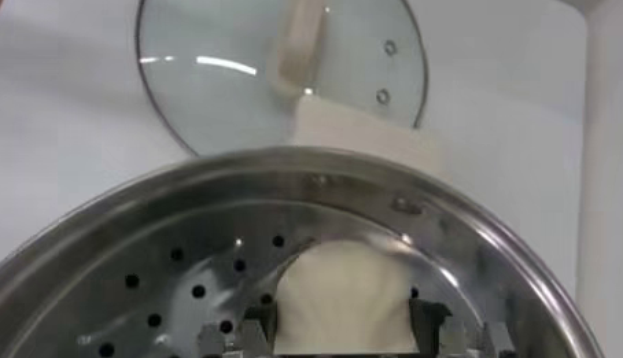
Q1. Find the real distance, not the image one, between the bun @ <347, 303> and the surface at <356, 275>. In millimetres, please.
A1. Approx. 16 mm

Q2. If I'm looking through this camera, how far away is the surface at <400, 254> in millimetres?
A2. Approx. 244 mm

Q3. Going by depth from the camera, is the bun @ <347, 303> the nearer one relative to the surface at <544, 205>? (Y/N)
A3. Y

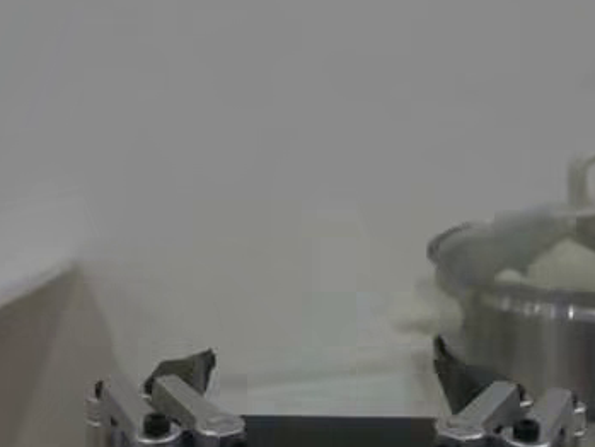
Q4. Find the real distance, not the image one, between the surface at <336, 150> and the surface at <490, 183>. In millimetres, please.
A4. Approx. 200 mm

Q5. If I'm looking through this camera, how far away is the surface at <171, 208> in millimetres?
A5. Approx. 749 mm

